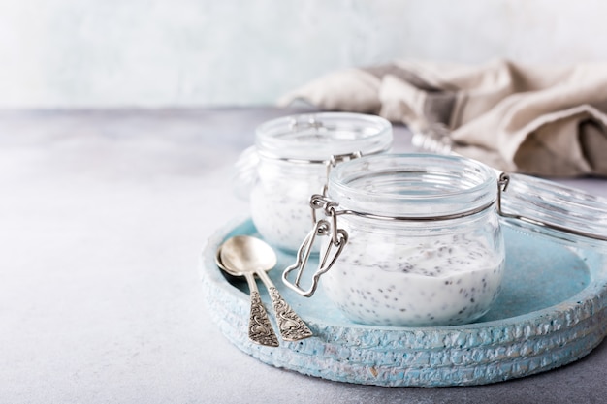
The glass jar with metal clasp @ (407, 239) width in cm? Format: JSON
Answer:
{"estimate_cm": 10.6}
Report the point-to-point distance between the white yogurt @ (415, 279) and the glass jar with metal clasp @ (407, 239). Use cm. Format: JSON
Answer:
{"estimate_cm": 2.5}
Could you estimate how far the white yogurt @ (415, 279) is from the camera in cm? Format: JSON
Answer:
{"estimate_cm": 58.7}
